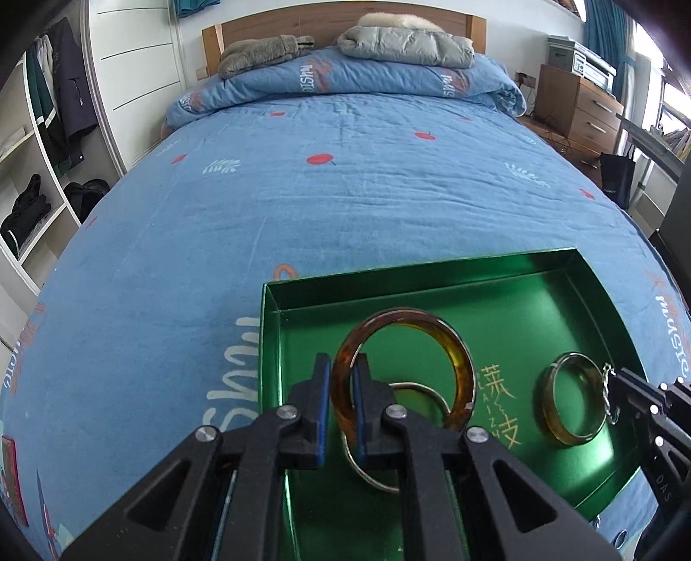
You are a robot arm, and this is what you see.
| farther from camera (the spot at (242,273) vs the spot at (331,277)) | the spot at (242,273) |
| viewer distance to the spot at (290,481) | 124 millimeters |
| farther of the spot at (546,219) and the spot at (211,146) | the spot at (211,146) |
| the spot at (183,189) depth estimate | 366 millimeters |
